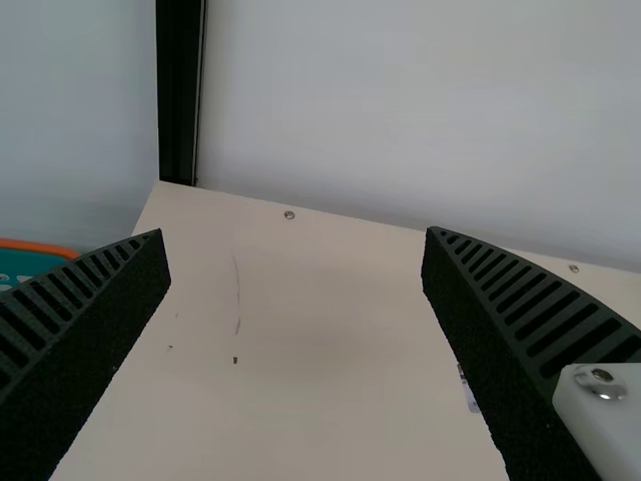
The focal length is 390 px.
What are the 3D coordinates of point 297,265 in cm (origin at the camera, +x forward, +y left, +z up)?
(45.3, 2.6, -3.5)

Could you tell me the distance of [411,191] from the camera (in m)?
0.565

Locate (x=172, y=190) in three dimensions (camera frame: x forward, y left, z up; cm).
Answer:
(48.3, 18.3, 5.4)

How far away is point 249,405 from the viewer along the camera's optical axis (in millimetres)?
331

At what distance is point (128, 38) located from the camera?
0.417 metres

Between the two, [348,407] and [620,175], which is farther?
[620,175]

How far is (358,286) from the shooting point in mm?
456

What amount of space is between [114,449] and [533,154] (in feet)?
1.865

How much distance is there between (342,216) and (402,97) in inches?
6.73

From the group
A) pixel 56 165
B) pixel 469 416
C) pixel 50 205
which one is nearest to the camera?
pixel 469 416

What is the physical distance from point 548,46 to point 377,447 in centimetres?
45.3

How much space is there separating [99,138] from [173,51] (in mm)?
190

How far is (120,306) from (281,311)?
12.31 inches

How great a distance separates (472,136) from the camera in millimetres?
506

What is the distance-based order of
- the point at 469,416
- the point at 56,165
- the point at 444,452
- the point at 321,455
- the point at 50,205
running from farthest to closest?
1. the point at 50,205
2. the point at 56,165
3. the point at 469,416
4. the point at 444,452
5. the point at 321,455

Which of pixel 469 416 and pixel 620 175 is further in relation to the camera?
pixel 620 175

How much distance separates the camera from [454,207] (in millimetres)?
589

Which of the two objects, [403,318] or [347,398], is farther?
[403,318]

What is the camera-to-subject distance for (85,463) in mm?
274

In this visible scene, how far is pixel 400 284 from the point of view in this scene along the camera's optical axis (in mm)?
477

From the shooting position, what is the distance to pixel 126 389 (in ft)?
1.028

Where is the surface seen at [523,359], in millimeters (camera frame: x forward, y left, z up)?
(74, -39, -24)

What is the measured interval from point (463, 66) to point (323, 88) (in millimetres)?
161
